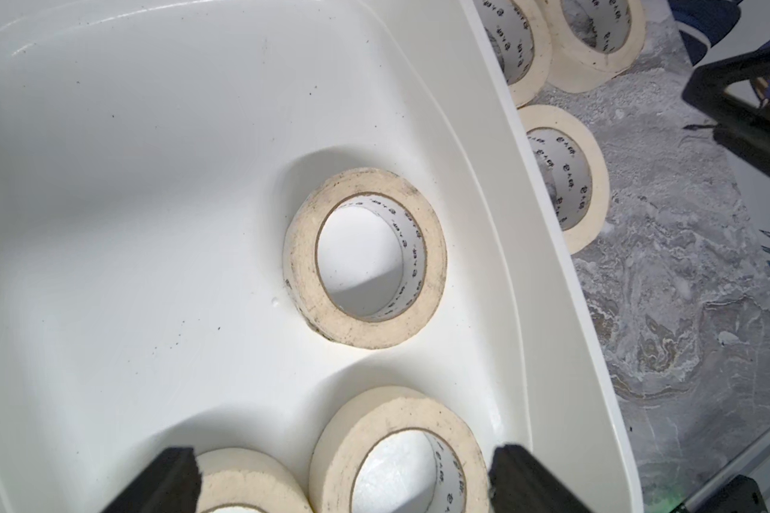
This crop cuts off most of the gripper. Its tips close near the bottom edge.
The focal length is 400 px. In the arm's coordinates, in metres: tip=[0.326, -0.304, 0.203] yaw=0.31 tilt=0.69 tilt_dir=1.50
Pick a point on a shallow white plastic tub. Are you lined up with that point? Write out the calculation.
Shallow white plastic tub: at (79, 93)
Spot straight below the gripper: (263, 372)
Offset right in the image ≈ -0.122 m
Offset up in the image ≈ 0.169 m
Image right, in the arm's axes = (cos(yaw), sin(yaw)) = (cos(0.31), sin(0.31)) = (0.952, 0.305)
Image up, in the arm's axes = (-sin(yaw), cos(yaw)) = (-0.305, 0.952)
Move = offset right × image right + offset up × image up = -0.122 × (0.952, 0.305) + 0.169 × (-0.305, 0.952) = (-0.168, 0.124) m
Target = tip + move = (0.326, -0.304) + (-0.168, 0.124) = (0.158, -0.180) m
Length of the move = √((-0.168)² + 0.124²) = 0.209 m
Lined up (within 0.02 m)? 0.209 ≥ 0.02, so no
